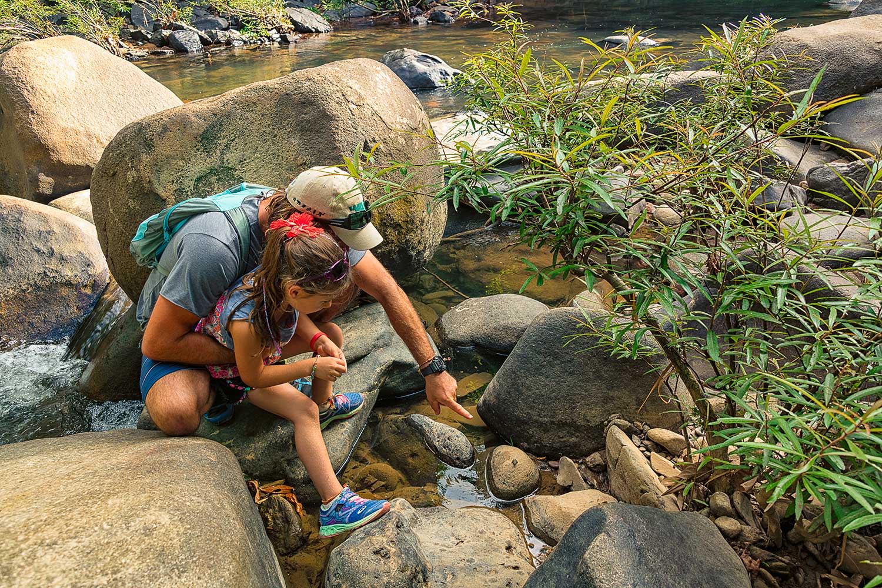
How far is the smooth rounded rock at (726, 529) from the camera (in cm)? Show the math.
Endpoints: (715, 524), (741, 524)
Real size: about 9.7 cm
Size in the image = 741 - 715 = 26 px
Focal length: about 620 px
Depth = focal length * real size / size in the image = 620 * 9.7 / 26 = 231.3 cm
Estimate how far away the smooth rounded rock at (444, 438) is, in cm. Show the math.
Endpoints: (416, 414), (469, 467)
Real size: about 38.8 cm
Size in the image = sqrt((469 - 416)^2 + (467 - 414)^2) = 75 px
Depth = focal length * real size / size in the image = 620 * 38.8 / 75 = 320.7 cm
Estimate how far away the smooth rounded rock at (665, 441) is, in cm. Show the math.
Endpoints: (649, 429), (683, 453)
Real size: about 19.4 cm
Size in the image = sqrt((683 - 649)^2 + (453 - 429)^2) = 42 px
Depth = focal length * real size / size in the image = 620 * 19.4 / 42 = 286.4 cm
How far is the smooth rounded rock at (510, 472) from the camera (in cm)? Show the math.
Endpoints: (511, 445), (511, 500)
Real size: about 26.6 cm
Size in the image = 500 - 445 = 55 px
Depth = focal length * real size / size in the image = 620 * 26.6 / 55 = 299.9 cm
